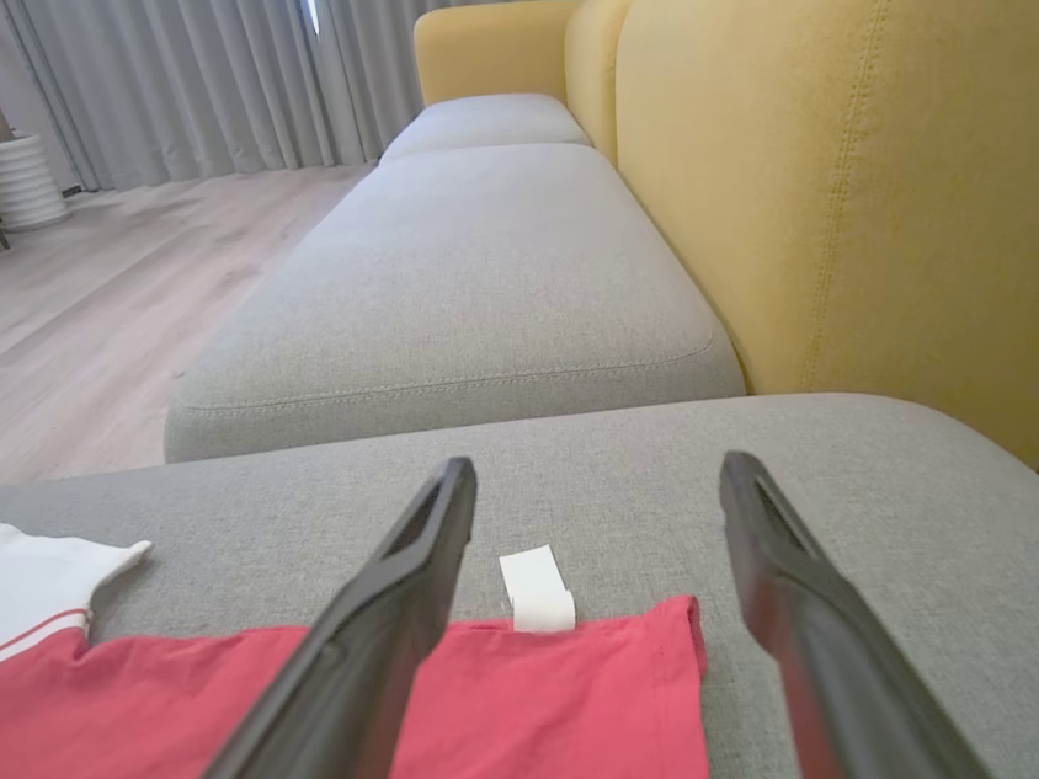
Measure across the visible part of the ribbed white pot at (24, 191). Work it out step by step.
Physical span ≈ 34.0 cm
Edge pixels: (8, 142), (36, 226)
Apparent span = √((36 - 8)² + (226 - 142)²) = 89 px
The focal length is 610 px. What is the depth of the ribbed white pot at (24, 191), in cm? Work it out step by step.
Depth = focal length × physical span / apparent span = 610 × 34.0 / 89 = 233.0 cm
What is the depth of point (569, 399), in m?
0.545
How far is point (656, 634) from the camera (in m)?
0.236
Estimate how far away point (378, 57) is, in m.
3.027
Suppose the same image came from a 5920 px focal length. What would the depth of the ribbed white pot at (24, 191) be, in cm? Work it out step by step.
Depth = focal length × physical span / apparent span = 5920 × 34.0 / 89 = 2261.6 cm
